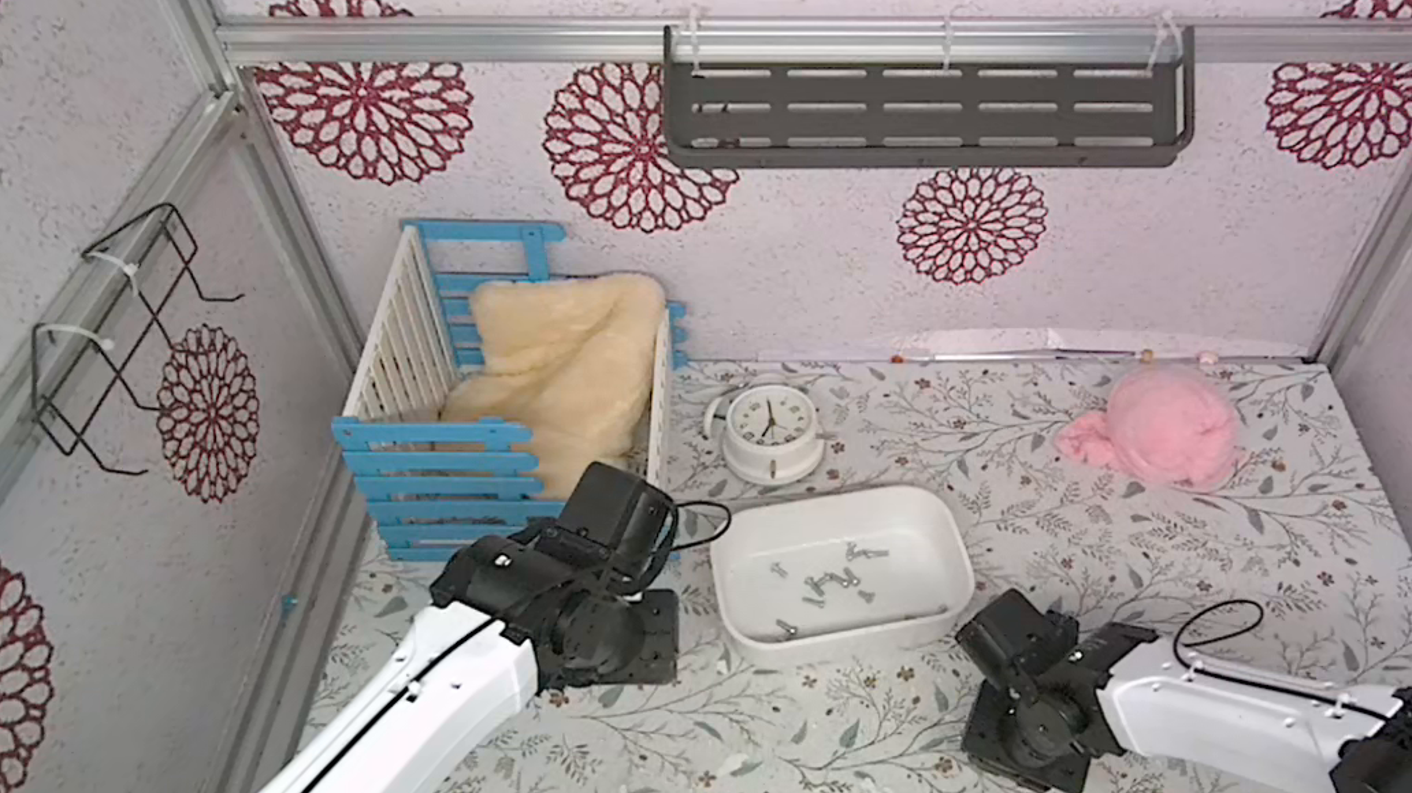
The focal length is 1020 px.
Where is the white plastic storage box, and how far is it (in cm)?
(798, 577), 104.2 cm
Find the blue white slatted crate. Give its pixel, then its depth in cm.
(422, 472), 109.8 cm
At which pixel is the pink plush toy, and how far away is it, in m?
(1169, 423), 1.073 m
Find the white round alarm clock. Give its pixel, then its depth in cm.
(765, 432), 111.6 cm
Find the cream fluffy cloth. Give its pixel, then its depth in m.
(572, 360), 1.111 m
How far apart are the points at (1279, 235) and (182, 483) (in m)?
1.164
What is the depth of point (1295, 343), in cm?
127.9
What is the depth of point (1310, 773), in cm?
52.2
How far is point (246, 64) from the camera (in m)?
0.961
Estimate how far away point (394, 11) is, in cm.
94.5
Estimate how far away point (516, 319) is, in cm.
112.7
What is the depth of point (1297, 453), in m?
1.160
